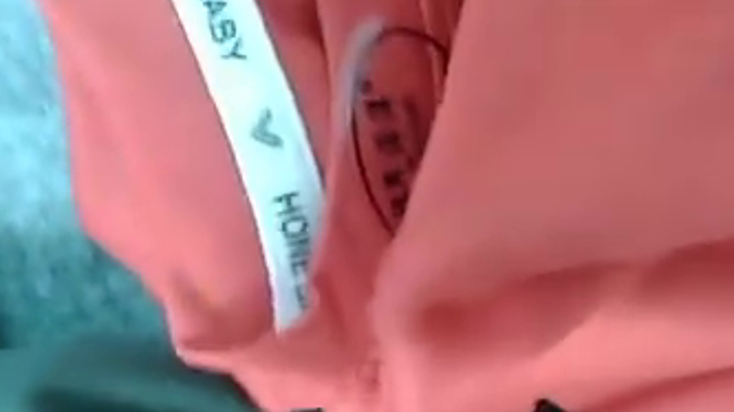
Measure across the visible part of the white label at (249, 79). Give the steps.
Actual size ≈ 1.0 cm
Edges: (210, 94), (283, 68)
Size in the image = √((283 − 210)² + (94 − 68)²) = 77 px
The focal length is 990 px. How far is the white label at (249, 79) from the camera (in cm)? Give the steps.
Distance from the camera = focal length × actual size ÷ size in the image = 990 × 1.0 ÷ 77 = 12.9 cm
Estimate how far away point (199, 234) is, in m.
0.142
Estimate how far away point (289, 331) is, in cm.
14.3
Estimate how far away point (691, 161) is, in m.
0.145
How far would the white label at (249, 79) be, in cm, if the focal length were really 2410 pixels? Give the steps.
Distance from the camera = focal length × actual size ÷ size in the image = 2410 × 1.0 ÷ 77 = 31.3 cm
